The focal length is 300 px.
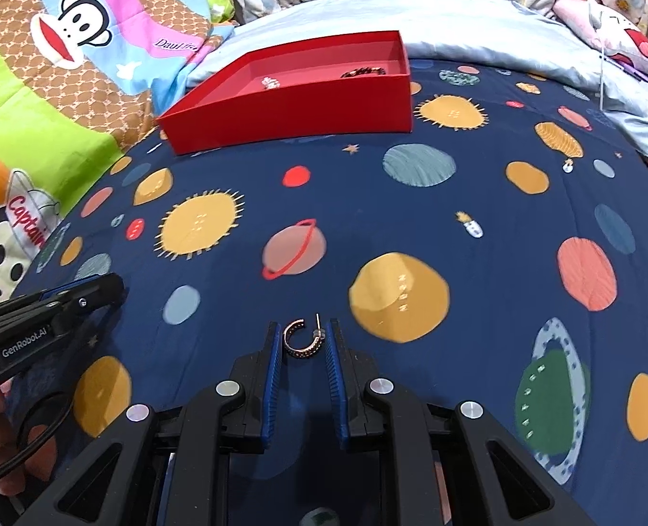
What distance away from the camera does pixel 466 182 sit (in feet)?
0.558

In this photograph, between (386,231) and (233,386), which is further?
(386,231)

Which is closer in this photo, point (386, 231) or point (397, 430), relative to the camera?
point (397, 430)

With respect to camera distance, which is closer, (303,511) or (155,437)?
(155,437)

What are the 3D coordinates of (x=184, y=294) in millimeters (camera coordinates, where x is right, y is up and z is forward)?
(-81, -18, 159)

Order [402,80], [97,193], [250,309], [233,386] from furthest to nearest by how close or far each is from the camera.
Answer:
[97,193], [402,80], [250,309], [233,386]

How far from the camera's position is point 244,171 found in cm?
22.3

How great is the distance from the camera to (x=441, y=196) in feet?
0.547

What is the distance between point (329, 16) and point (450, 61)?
490mm

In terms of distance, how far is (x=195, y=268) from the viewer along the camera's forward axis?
16.9 centimetres

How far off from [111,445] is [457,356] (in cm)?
12.4

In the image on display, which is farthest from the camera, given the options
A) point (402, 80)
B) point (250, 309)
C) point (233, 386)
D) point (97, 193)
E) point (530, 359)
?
point (97, 193)

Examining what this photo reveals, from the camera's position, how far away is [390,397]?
0.075 metres

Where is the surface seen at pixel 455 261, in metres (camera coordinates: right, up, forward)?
(0.066, 0.001, 0.139)

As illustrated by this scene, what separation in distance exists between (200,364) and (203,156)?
0.670 feet

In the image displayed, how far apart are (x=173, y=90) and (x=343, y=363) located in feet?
1.801

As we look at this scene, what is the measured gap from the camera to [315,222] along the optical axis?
173 millimetres

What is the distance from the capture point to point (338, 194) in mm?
184

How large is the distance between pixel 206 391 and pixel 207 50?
2.287ft

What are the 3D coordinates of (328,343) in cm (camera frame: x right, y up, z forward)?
(0.2, -2.9, 10.6)

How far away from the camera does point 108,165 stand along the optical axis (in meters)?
0.336

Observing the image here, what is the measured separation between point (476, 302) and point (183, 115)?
27.4 cm

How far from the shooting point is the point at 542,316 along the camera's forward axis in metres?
0.110
